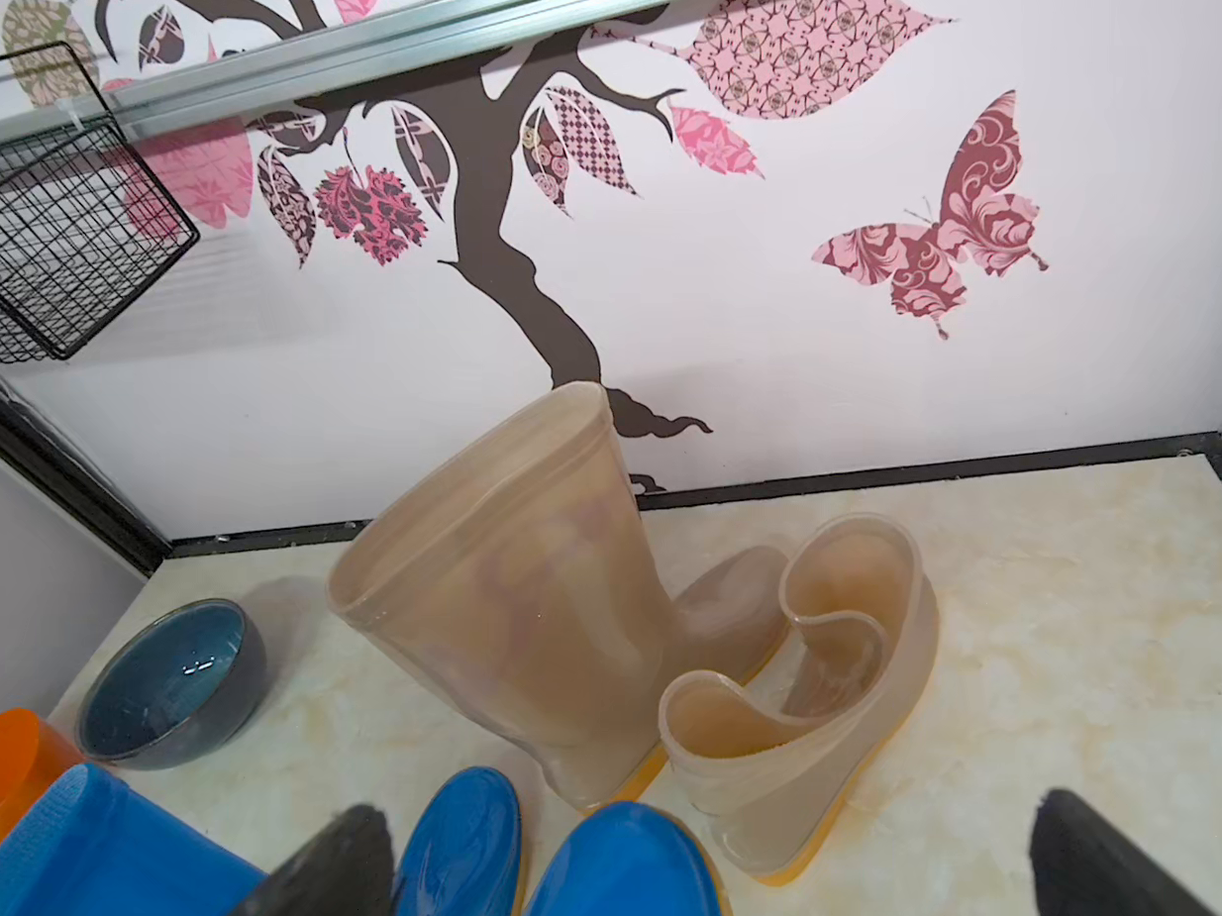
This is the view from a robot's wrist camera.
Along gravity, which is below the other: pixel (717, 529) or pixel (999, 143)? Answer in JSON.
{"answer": "pixel (717, 529)"}
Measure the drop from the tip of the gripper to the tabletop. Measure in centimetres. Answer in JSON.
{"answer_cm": 38.3}
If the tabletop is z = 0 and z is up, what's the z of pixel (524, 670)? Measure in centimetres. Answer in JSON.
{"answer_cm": 17.3}
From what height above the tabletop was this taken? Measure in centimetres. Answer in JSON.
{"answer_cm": 48.3}
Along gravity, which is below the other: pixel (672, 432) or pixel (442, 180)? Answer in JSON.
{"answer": "pixel (672, 432)"}
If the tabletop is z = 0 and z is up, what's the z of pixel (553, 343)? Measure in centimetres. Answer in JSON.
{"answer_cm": 16.0}
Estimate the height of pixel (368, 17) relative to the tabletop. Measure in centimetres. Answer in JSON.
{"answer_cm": 42.1}
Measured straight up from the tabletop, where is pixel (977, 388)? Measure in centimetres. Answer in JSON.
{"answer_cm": 5.4}
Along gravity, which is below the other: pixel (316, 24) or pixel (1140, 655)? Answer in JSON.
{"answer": "pixel (1140, 655)"}
